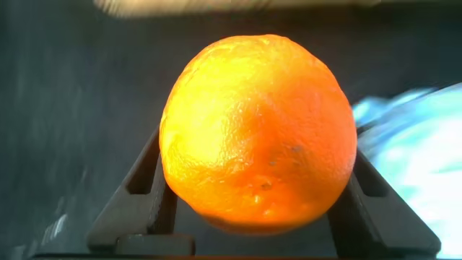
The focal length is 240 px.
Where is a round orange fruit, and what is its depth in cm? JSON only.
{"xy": [258, 132], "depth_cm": 6.1}
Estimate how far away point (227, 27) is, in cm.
18.3
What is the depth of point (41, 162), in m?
0.213
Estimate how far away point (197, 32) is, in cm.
18.4
